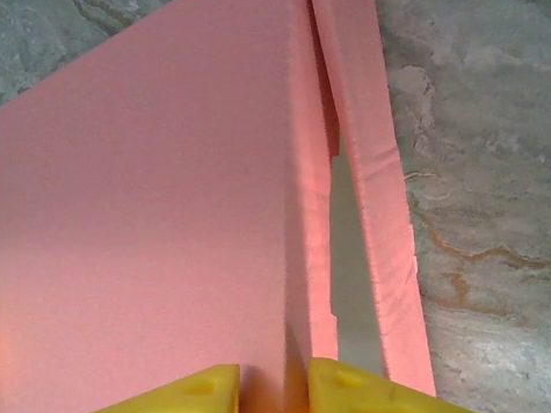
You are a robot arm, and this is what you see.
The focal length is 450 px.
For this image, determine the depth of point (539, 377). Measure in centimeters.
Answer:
11.7
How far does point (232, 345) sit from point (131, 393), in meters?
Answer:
0.047
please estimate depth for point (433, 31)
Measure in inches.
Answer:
4.6
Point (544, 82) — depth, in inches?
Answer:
4.1
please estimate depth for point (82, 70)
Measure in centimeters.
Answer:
15.6
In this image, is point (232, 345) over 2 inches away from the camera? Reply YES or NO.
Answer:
YES
